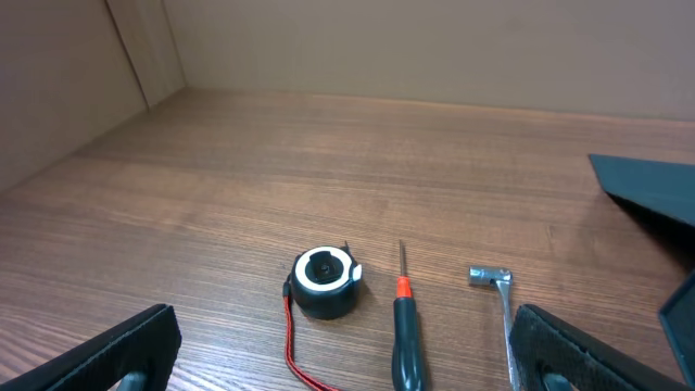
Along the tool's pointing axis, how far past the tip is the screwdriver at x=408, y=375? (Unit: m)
0.078

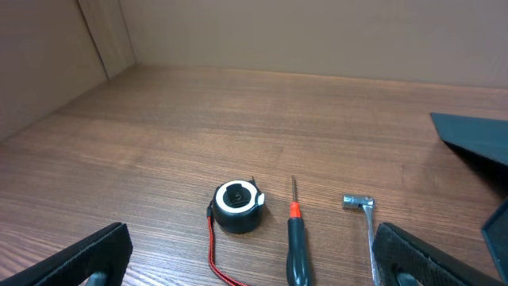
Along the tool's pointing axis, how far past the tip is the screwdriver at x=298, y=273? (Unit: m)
0.079

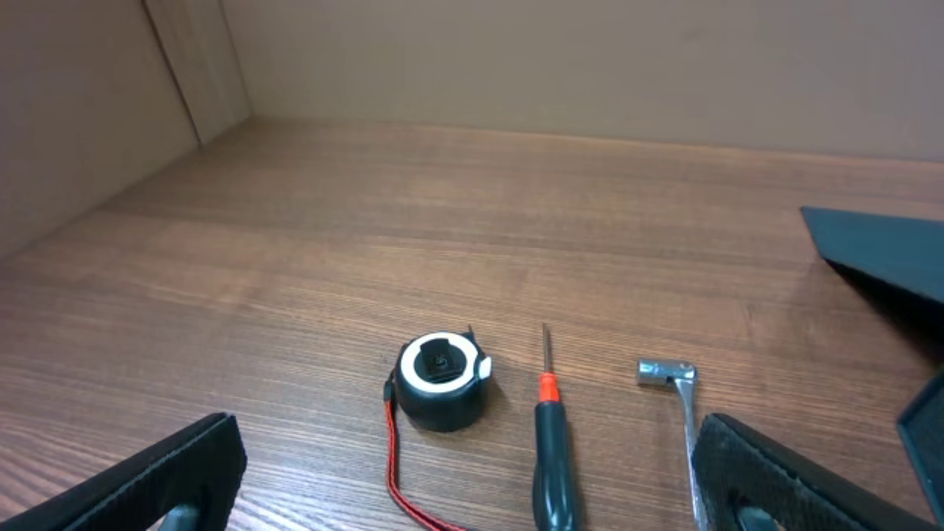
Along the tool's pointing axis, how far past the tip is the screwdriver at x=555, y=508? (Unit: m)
0.077

